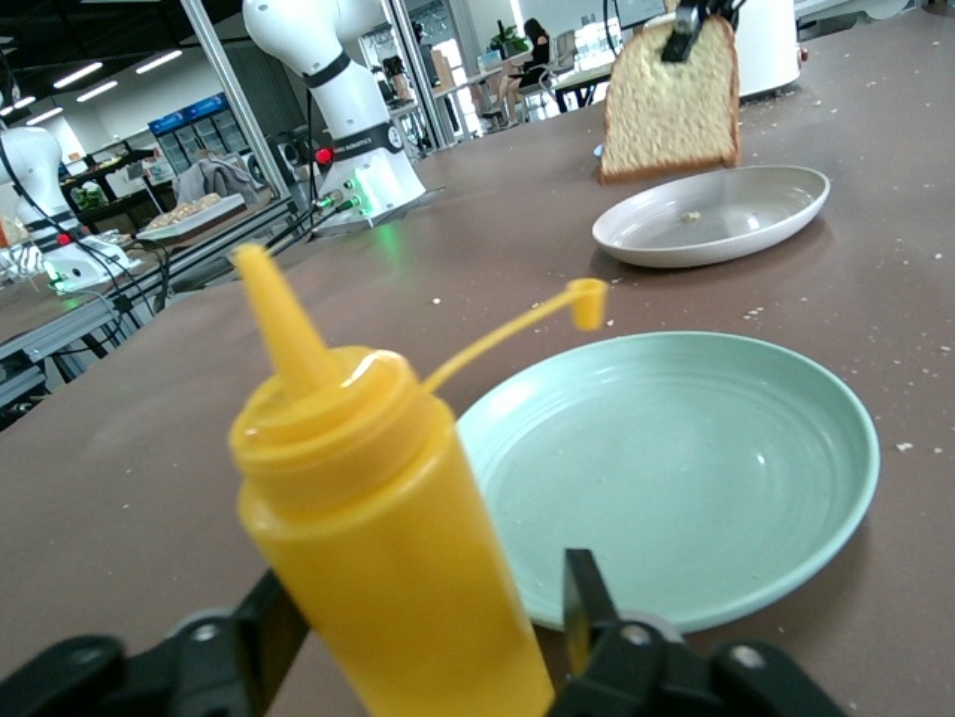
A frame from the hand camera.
**Horizontal direction for moving the yellow squeeze bottle to the mint-green plate located at <708, 462>? (left/right)**
right

**Toward the mint-green plate located at <708, 462>: does the yellow squeeze bottle go closer to the camera or farther from the camera?**
farther

